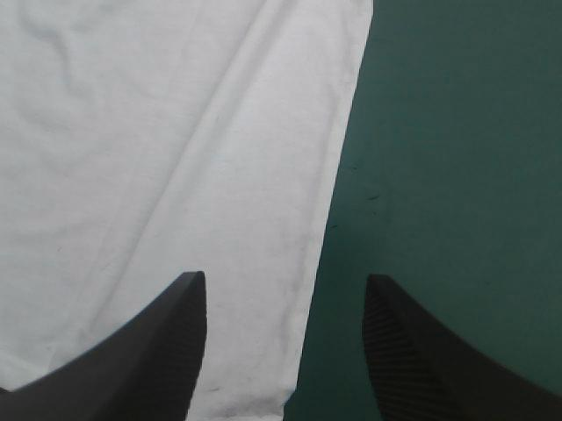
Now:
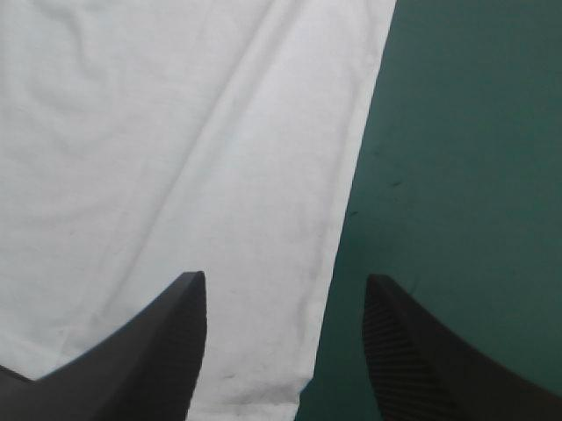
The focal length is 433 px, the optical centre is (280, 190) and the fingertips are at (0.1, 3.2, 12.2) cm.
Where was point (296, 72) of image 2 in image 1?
[276, 90]
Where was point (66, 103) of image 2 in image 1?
[53, 122]
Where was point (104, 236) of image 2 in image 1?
[90, 252]
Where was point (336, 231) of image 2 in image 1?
[317, 245]
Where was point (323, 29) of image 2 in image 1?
[302, 49]
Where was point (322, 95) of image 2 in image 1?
[302, 112]
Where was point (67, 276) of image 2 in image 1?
[54, 292]
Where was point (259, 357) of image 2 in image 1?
[244, 370]
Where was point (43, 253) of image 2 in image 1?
[31, 270]
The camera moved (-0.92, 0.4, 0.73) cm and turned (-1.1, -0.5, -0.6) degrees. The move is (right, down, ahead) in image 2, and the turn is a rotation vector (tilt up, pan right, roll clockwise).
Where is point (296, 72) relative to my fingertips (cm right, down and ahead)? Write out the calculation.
Match in image 1: (276, 90)
Lens distortion: small
Corrected for the turn = (276, 90) rotated by (1.1, 0.5, 0.6) degrees = (281, 81)
Parallax in x = 281 - 296 = -15 px
Pixels from centre = 281 - 280 = 1 px
Depth = (focal length * move right - pixels from centre * move ahead) / parallax = (433 * (-0.92) - 1 * 0.73) / (-15) = (-398.36 - 0.73) / (-15) = -399.09 / (-15) = 26.6 cm
Right of the camera = (x - centre x) * depth / focal length = (296 - 280) * 26.6 / 433 = 1.0 cm
Down from the camera = (y - centre y) * depth / focal length = (72 - 190) * 26.6 / 433 = -7.2 cm
Offset = (right, down, depth) - fingertips = (1.0, -7.2, 26.6) - (0.1, 3.2, 12.2) = (0.9, -10.4, 14.4) cm
Would the fingertips close on that exact spot? no
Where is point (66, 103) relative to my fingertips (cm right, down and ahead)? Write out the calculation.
Match in image 1: (53, 122)
Lens distortion: small
Corrected for the turn = (53, 122) rotated by (1.1, 0.5, 0.6) degrees = (58, 111)
Parallax in x = 58 - 66 = -8 px, too small to triangulate
Estimated depth ≈ 28.7 cm
Right of the camera ≈ -14.0 cm
Down from the camera ≈ -5.7 cm
Offset = (right, down, depth) - fingertips = (-14.0, -5.7, 28.7) - (0.1, 3.2, 12.2) = (-14.1, -8.9, 16.5) cm
Would the fingertips close on that exact spot? no
